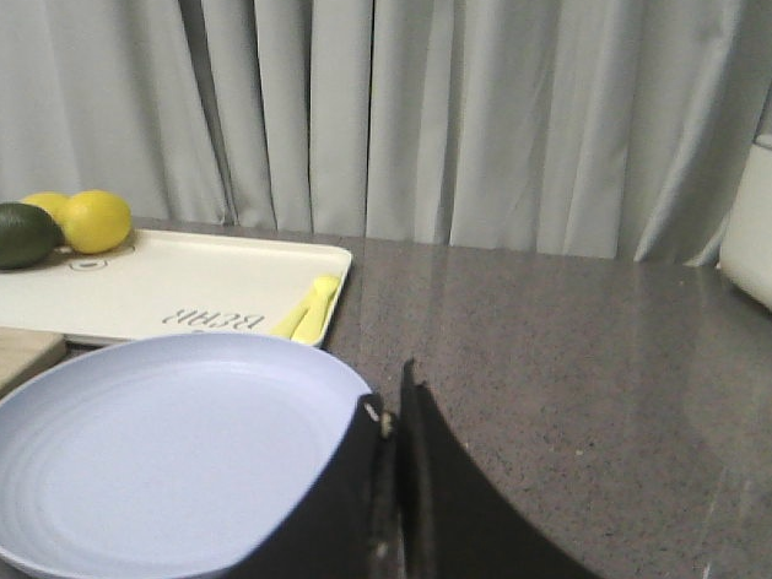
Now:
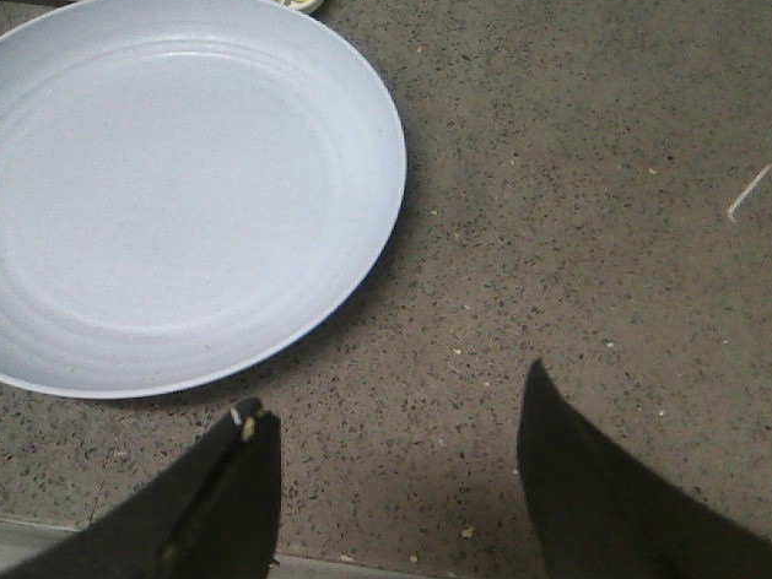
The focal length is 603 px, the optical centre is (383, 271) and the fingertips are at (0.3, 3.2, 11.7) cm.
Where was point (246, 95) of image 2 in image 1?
[256, 400]
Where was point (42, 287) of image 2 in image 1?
[70, 528]
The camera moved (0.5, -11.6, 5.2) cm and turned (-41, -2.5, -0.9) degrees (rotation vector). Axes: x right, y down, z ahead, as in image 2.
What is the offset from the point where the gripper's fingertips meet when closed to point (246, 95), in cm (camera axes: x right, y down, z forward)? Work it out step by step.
Match in image 1: (256, 400)
Lens distortion: small
Corrected for the turn = (256, 400) rotated by (41, 2.5, 0.9) degrees = (273, -64)
Parallax in y = -64 - 95 = -159 px
Pixels from centre = -64 - 271 = -335 px
Depth = (focal length * move down - pixels from centre * move ahead) / parallax = (603 * (-11.6) - (-335) * 5.2) / (-159) = (-6994.8 - (-1742)) / (-159) = -5252.8 / (-159) = 33.0 cm
Right of the camera = (x - centre x) * depth / focal length = (246 - 383) * 33.0 / 603 = -7.5 cm
Down from the camera = (y - centre y) * depth / focal length = (95 - 271) * 33.0 / 603 = -9.6 cm
Offset = (right, down, depth) - fingertips = (-7.5, -9.6, 33.0) - (0.3, 3.2, 11.7) = (-7.8, -12.8, 21.3) cm
Would the fingertips close on that exact spot? no
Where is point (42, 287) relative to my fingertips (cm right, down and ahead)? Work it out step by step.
Match in image 1: (70, 528)
Lens distortion: small
Corrected for the turn = (70, 528) rotated by (41, 2.5, 0.9) degrees = (112, 71)
Parallax in y = 71 - 287 = -216 px
Pixels from centre = 71 - 271 = -200 px
Depth = (focal length * move down - pixels from centre * move ahead) / parallax = (603 * (-11.6) - (-200) * 5.2) / (-216) = (-6994.8 - (-1040)) / (-216) = -5954.8 / (-216) = 27.6 cm
Right of the camera ≈ -15.5 cm
Down from the camera ≈ 0.7 cm
Offset = (right, down, depth) - fingertips = (-15.5, 0.7, 27.6) - (0.3, 3.2, 11.7) = (-15.8, -2.5, 15.9) cm
Would the fingertips close on that exact spot? no
